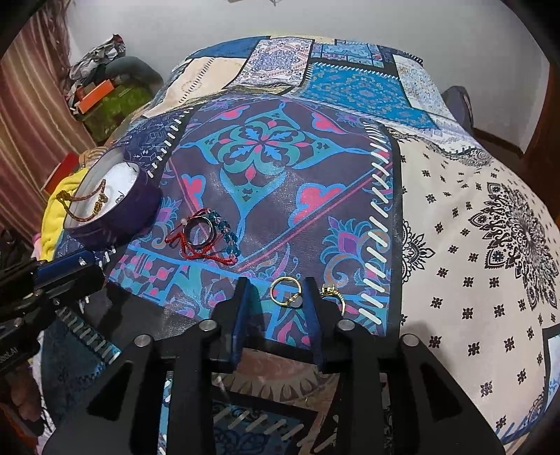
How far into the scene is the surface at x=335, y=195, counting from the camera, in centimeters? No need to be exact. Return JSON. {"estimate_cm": 14}
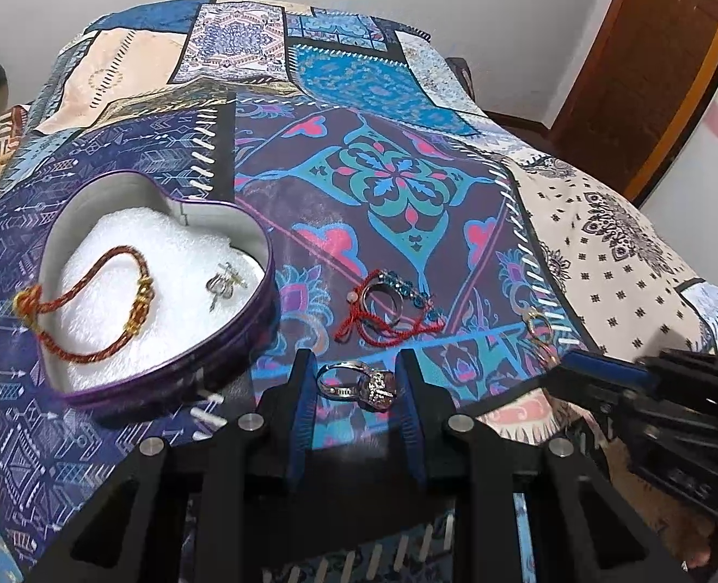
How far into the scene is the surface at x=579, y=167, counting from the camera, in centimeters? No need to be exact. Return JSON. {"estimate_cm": 158}
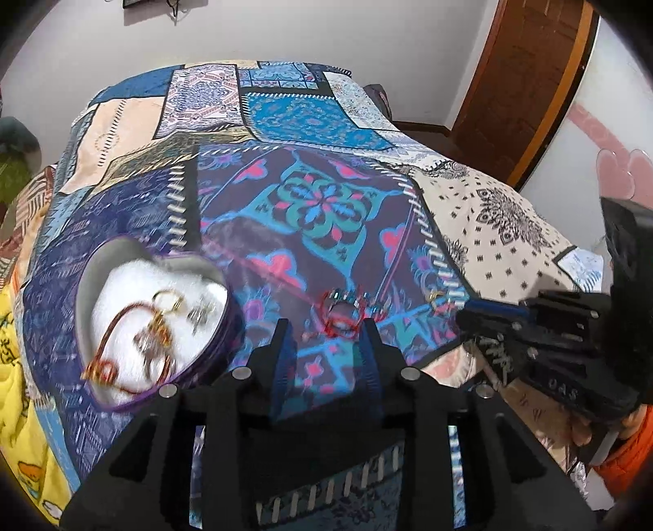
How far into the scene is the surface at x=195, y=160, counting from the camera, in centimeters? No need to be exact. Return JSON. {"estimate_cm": 19}
